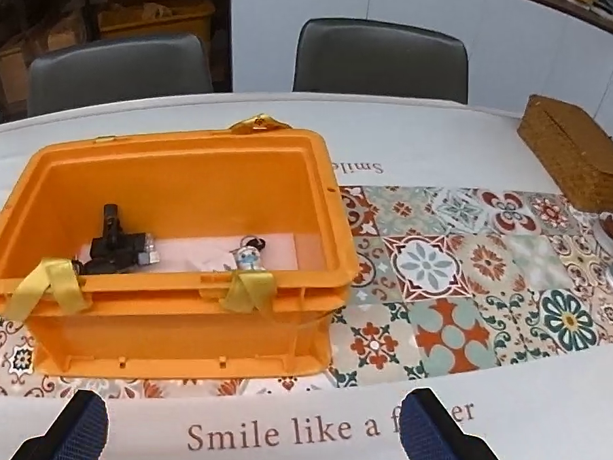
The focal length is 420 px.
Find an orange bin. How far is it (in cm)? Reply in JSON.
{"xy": [177, 186], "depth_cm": 42.1}
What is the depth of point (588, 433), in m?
0.33
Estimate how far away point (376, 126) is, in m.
0.68
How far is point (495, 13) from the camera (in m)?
0.97
